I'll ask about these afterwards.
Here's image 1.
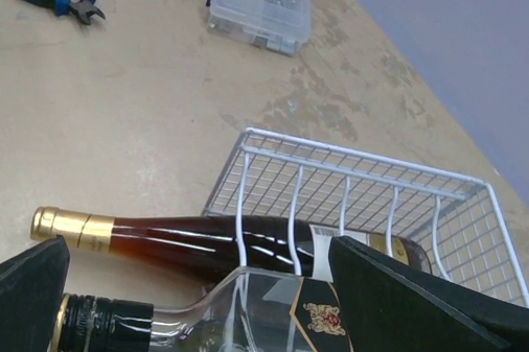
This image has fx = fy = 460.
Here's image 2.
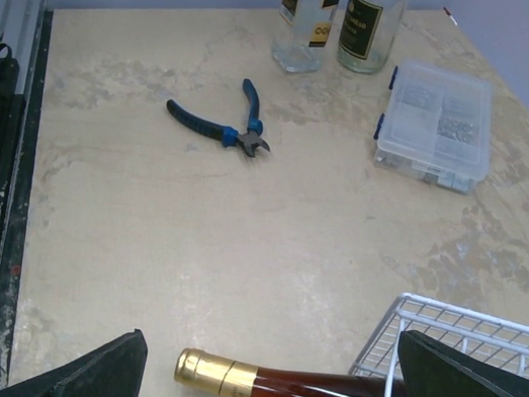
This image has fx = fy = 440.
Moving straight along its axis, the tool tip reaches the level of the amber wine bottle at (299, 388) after 0.082 m.
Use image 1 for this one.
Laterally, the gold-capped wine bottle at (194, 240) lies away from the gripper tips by 0.005 m to the left.
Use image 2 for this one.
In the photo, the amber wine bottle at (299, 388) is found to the right of the gripper.
